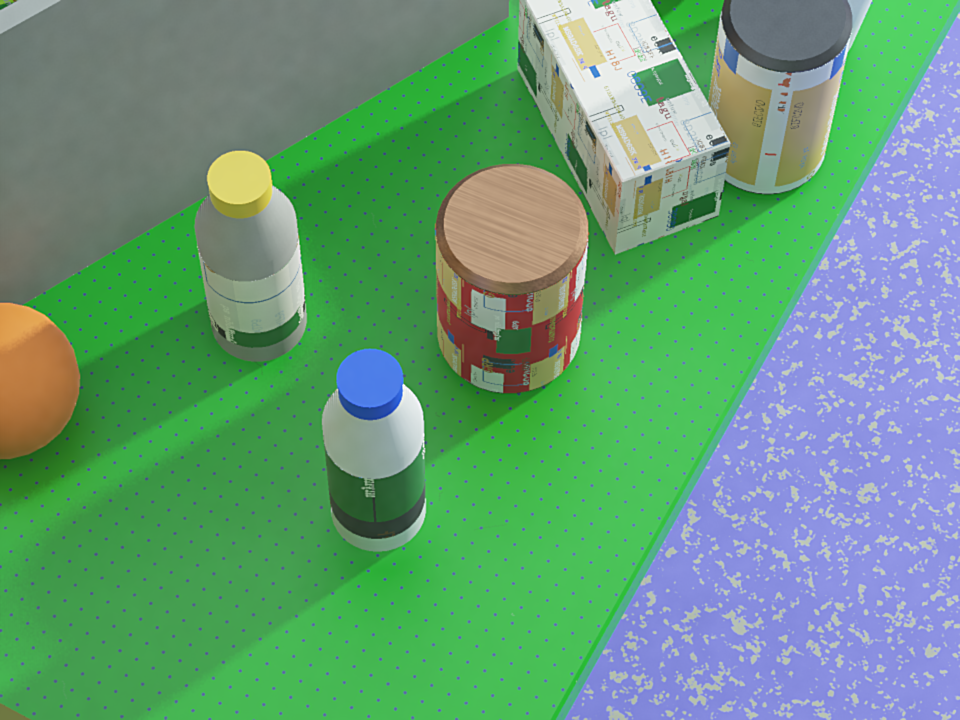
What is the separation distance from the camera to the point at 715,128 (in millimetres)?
1339

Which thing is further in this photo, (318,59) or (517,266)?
(318,59)

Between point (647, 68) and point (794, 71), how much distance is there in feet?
0.293

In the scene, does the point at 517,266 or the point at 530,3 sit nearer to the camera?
the point at 517,266

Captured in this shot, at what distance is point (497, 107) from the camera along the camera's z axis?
1.431m

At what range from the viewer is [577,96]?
134.8cm

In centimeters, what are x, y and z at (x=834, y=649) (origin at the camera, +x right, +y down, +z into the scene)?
(29.1, 23.7, 215.1)

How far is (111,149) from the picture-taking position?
51.64 inches

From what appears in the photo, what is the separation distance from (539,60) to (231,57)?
174 millimetres

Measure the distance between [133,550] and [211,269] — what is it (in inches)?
5.75

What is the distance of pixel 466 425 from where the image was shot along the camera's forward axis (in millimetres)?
1338

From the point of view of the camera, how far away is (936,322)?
2.299 metres

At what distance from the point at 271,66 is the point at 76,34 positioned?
0.490 ft

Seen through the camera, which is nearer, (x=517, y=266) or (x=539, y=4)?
(x=517, y=266)

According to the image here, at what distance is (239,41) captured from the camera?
1.310 metres

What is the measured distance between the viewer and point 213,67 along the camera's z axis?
131.3cm

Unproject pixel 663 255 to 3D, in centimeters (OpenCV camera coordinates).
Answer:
(9.7, -5.5, 138.7)
